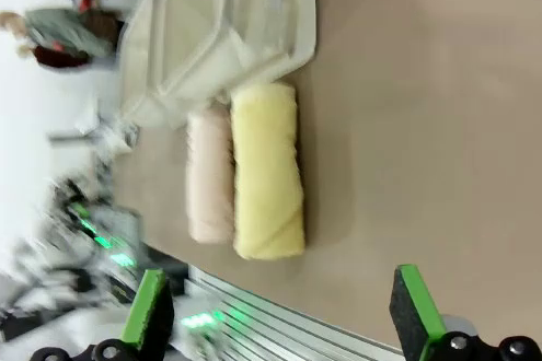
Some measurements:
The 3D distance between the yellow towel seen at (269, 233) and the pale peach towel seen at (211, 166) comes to 194 millimeters.
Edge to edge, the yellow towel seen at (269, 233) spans 74 millimeters.
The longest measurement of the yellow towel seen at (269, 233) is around 204 millimeters.
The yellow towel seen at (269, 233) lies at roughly 447 millimeters from the camera.
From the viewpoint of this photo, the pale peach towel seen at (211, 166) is 596 millimeters away.
